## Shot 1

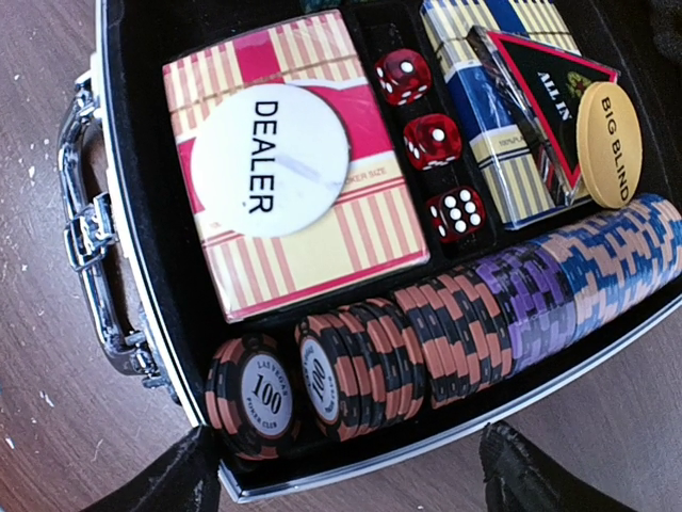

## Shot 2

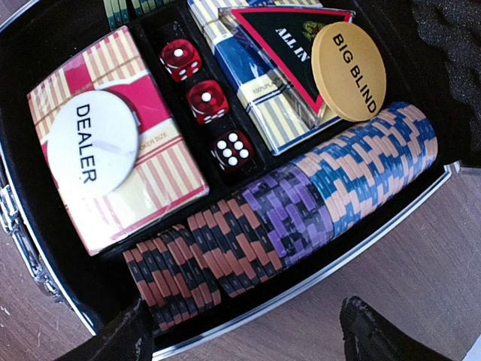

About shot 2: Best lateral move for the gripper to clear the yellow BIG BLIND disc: left.
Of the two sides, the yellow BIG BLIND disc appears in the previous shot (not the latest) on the right.
